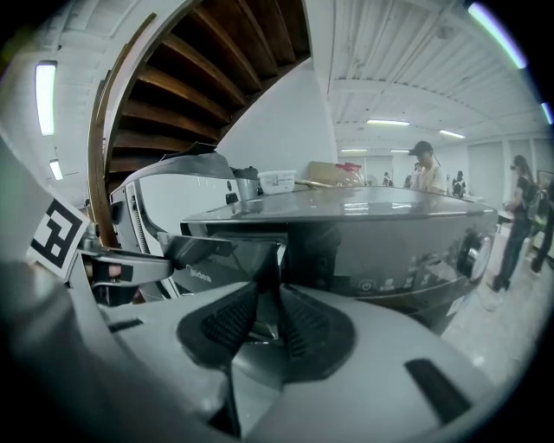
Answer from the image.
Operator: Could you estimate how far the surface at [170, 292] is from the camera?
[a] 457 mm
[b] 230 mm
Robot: [a]
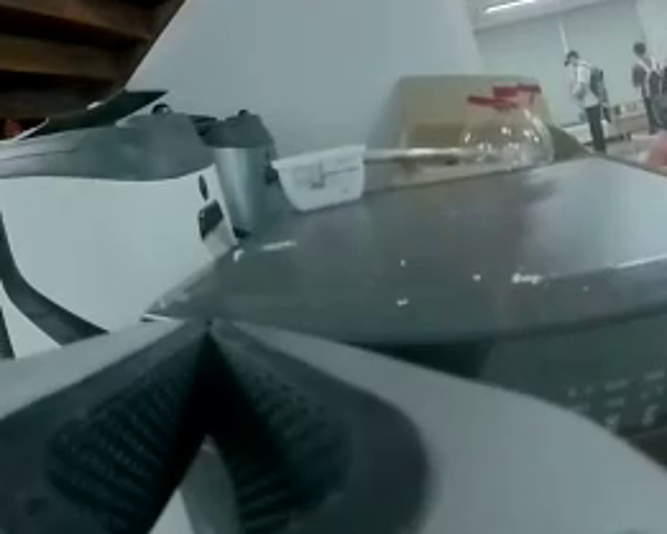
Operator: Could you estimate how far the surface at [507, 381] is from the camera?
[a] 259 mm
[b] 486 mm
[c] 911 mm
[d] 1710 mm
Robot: [a]
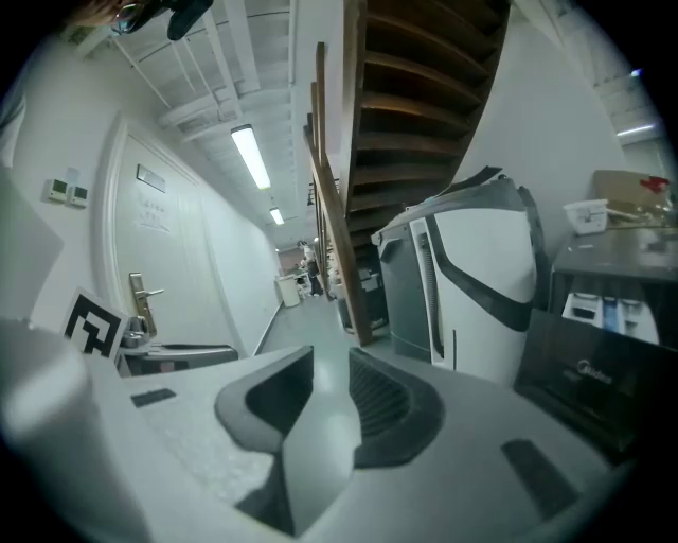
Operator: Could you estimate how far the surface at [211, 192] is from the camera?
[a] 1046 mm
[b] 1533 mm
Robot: [b]
